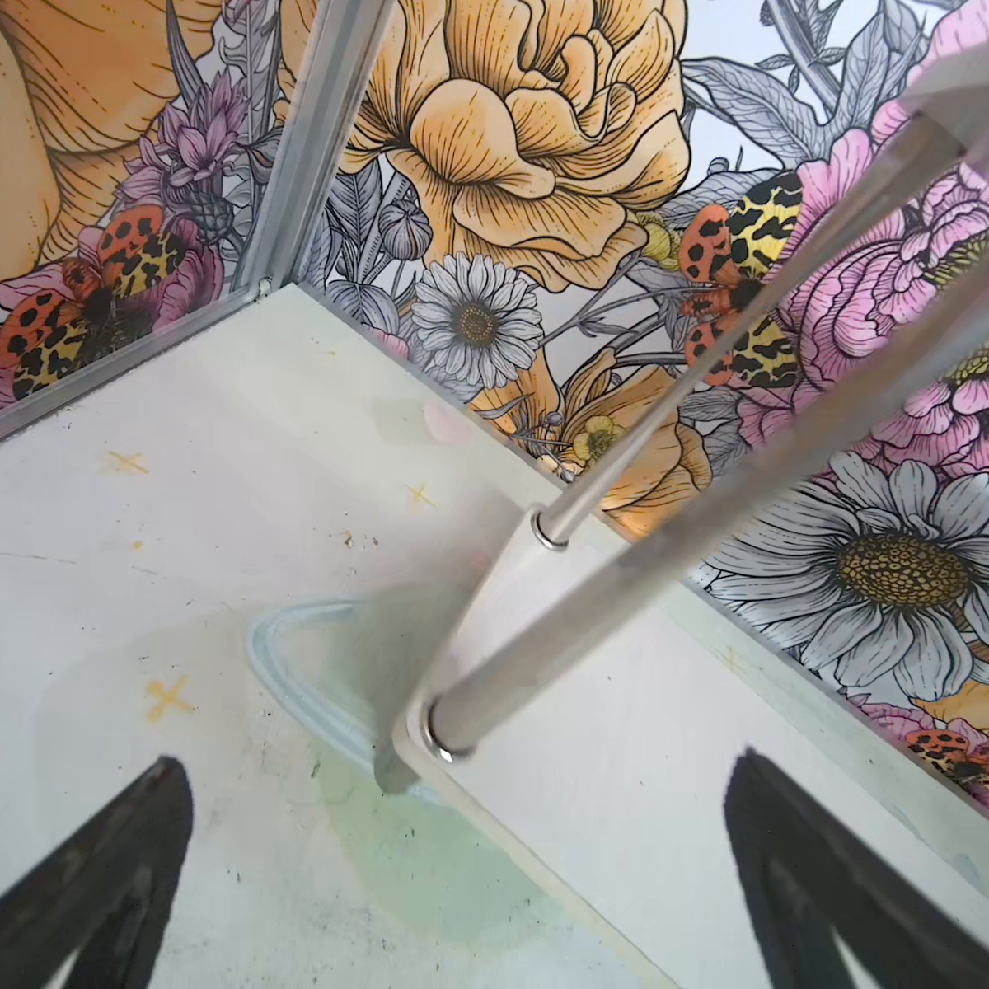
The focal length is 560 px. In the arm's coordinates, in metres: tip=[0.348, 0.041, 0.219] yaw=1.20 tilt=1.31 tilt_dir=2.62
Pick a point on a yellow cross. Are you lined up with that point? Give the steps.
Yellow cross: at (157, 688)
Where the gripper would land if it went straight down: (201, 971)
Gap right in the picture ≈ -0.051 m
Gap up in the picture ≈ 0.096 m
Picture right, in the arm's axes = (cos(yaw), sin(yaw)) = (cos(1.20), sin(1.20)) = (0.362, 0.932)
Picture up, in the arm's axes = (-sin(yaw), cos(yaw)) = (-0.932, 0.362)
Move = gap right · picture right + gap up · picture up = -0.051 · (0.362, 0.932) + 0.096 · (-0.932, 0.362) = (-0.108, -0.013) m
New position = tip + move = (0.348, 0.041) + (-0.108, -0.013) = (0.240, 0.028) m
Distance to move = √((-0.108)² + (-0.013)²) = 0.109 m
Lined up (within 0.02 m)? 0.109 ≥ 0.02, so no
